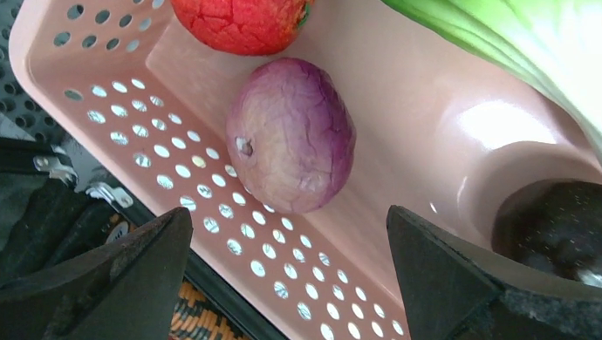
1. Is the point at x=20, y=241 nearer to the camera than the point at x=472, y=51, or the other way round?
the point at x=472, y=51
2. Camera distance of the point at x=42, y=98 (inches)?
6.4 inches
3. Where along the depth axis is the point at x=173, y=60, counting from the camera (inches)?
9.0 inches
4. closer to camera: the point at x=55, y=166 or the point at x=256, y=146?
the point at x=256, y=146
